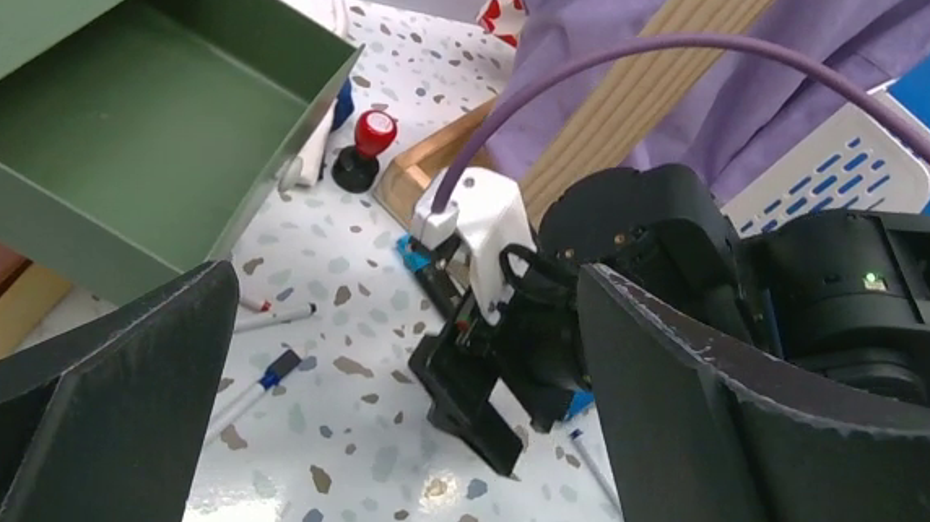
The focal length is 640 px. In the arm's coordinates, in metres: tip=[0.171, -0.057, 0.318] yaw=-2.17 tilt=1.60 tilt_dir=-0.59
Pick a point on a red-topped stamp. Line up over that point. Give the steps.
Red-topped stamp: pixel (371, 142)
Going straight down, the gripper lands: below the picture
Error right in the picture ≈ 0.057 m
Error up in the picture ≈ 0.307 m
Picture right, in the arm's axes = (cos(yaw), sin(yaw)) = (cos(-2.17), sin(-2.17)) = (-0.564, -0.826)
Picture up, in the arm's axes = (-sin(yaw), cos(yaw)) = (0.826, -0.564)
Move = error right × picture right + error up × picture up = 0.057 × (-0.564, -0.826) + 0.307 × (0.826, -0.564) = (0.221, -0.220) m
Target = tip + move = (0.171, -0.057) + (0.221, -0.220) = (0.392, -0.277) m
Distance to move = √(0.221² + (-0.220)²) = 0.312 m
Lined up to begin with (within 0.02 m)? 0.312 ≥ 0.02, so no
